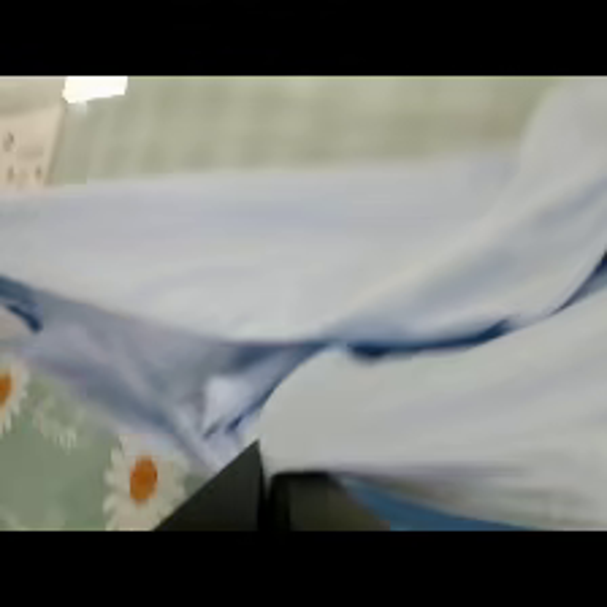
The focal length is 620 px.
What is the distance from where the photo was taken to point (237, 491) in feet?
0.497

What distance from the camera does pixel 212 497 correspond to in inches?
5.80

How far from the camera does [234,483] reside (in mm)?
157

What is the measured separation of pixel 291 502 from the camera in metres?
0.150

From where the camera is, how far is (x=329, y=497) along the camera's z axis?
148 mm

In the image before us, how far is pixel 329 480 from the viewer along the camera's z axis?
0.160m

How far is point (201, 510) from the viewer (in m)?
0.139

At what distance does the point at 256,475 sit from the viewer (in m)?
0.163

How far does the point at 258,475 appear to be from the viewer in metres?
0.166
